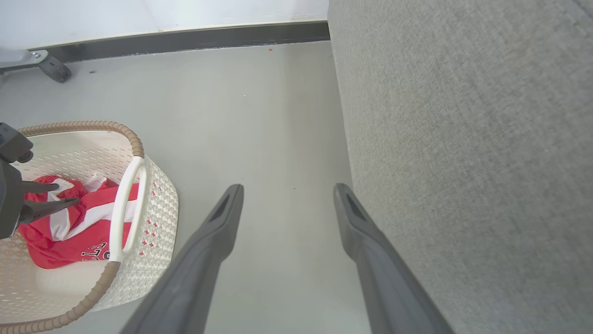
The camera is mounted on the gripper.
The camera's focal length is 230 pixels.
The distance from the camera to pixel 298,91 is 0.481 m.
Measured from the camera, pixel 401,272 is 0.065 m away.
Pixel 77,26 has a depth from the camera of 0.482 m.
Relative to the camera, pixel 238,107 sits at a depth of 0.471 m.
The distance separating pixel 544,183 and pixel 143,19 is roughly 0.694 m.
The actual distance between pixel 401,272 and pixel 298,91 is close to 0.473 m.
